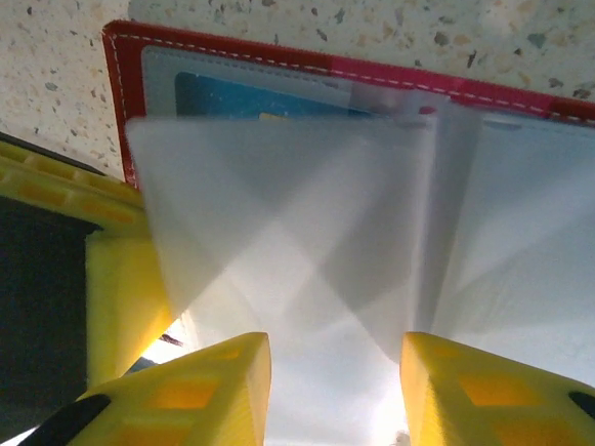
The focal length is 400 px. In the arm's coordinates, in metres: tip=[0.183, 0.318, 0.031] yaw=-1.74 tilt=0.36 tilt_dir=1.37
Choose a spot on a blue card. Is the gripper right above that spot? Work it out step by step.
Blue card: pixel (256, 103)
Going straight down, the gripper lands at: (353, 313)
Gap right in the image: about -0.023 m
Gap up in the image: about 0.053 m
Image right, in the arm's axes = (cos(yaw), sin(yaw)) = (cos(-1.74), sin(-1.74)) = (-0.168, -0.986)
Image up, in the arm's axes = (-sin(yaw), cos(yaw)) = (0.986, -0.168)
Move = gap right * image right + gap up * image up = -0.023 * (-0.168, -0.986) + 0.053 * (0.986, -0.168) = (0.056, 0.014) m
Goal = tip + move = (0.183, 0.318) + (0.056, 0.014) = (0.239, 0.332) m
Distance to move = sqrt(0.056^2 + 0.014^2) = 0.058 m
Lined up (within 0.02 m)? 0.058 >= 0.02, so no
